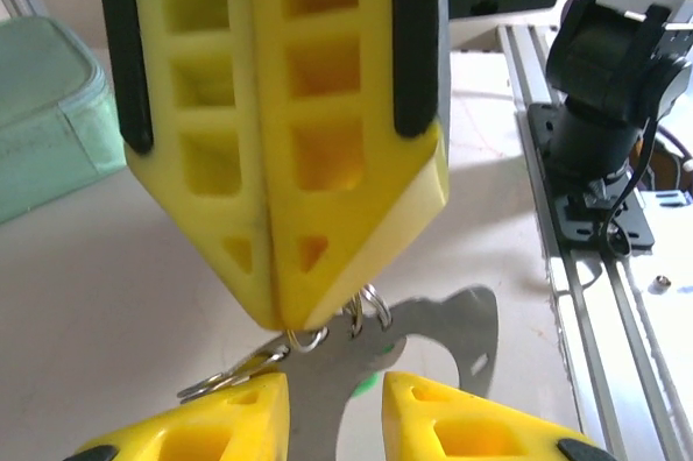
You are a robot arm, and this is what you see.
To bring the tool in line with the mint-green box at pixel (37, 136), nudge it left.
The fingertips would come level with the mint-green box after a forward move of 31.8 centimetres.
